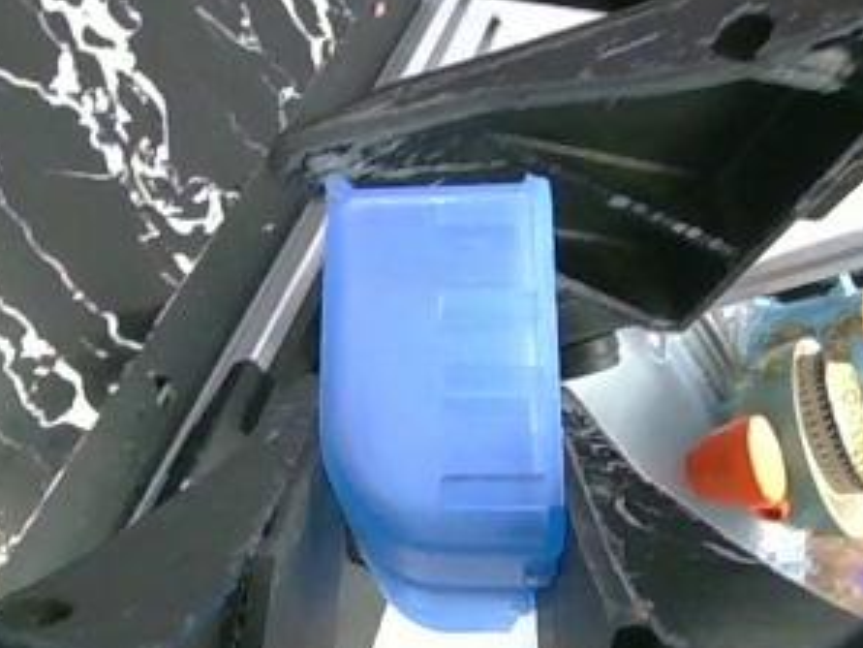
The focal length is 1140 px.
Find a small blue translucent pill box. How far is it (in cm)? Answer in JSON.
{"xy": [440, 335], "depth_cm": 10.8}
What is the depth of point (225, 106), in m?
0.502
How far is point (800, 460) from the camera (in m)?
0.814
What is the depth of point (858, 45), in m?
0.164
